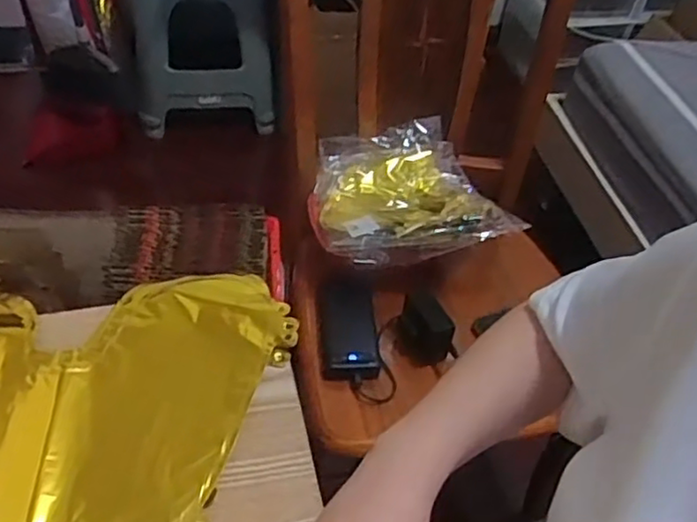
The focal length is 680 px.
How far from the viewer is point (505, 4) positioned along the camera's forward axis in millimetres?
2566

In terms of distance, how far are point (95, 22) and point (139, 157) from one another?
400mm

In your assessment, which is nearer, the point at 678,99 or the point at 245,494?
the point at 245,494

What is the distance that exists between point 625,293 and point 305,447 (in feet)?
0.748

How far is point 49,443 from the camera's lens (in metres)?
0.438

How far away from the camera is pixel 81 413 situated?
457mm

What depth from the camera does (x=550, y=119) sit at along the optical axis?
6.055 feet

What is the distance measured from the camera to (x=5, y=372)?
474mm

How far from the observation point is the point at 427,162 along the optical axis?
110.1 centimetres

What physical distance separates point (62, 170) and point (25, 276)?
4.785 ft

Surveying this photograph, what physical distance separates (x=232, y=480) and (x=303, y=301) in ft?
1.817

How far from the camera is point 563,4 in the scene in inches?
44.07

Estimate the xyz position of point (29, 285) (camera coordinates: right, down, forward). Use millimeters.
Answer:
(-321, 24, 681)

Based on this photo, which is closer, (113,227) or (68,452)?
(68,452)

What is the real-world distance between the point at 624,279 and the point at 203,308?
0.301 metres

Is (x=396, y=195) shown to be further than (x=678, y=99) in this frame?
No

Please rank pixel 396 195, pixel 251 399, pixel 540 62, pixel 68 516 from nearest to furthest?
pixel 68 516, pixel 251 399, pixel 396 195, pixel 540 62

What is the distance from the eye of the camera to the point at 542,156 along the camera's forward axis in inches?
74.94

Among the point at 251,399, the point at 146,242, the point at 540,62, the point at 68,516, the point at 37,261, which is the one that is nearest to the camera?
the point at 68,516

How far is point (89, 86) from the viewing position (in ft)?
5.936

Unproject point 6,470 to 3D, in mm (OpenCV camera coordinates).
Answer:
(-215, 132, 424)

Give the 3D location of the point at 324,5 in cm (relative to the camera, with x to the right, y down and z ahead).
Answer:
(-6.6, -69.8, 184.6)

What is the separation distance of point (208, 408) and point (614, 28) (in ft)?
8.082
